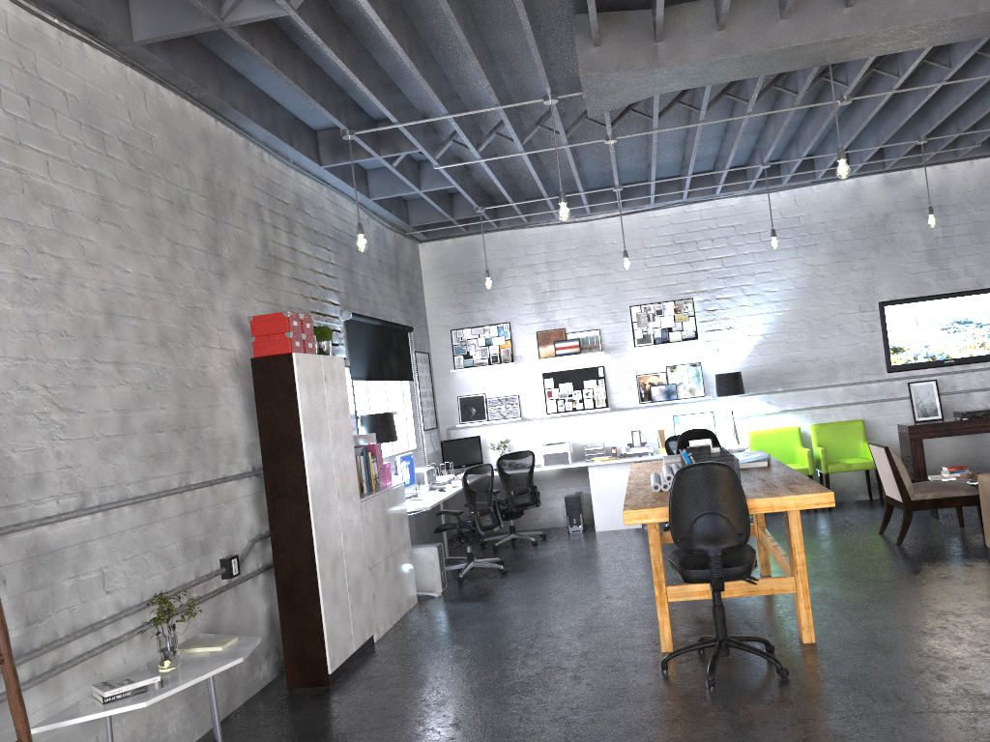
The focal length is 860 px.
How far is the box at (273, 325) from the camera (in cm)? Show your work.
Edge pixels: (250, 325), (303, 322)
Real size ≈ 33.5 cm
Size in pixels = √((303 − 250)² + (325 − 322)²) = 53 px
Distance = focal length × real size ÷ size in pixels = 860 × 33.5 ÷ 53 = 543.6 cm
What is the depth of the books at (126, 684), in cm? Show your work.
Edge pixels: (93, 695), (160, 675)
Real size ≈ 30.4 cm
Size in pixels = √((160 − 93)² + (695 − 675)²) = 70 px
Distance = focal length × real size ÷ size in pixels = 860 × 30.4 ÷ 70 = 373.5 cm
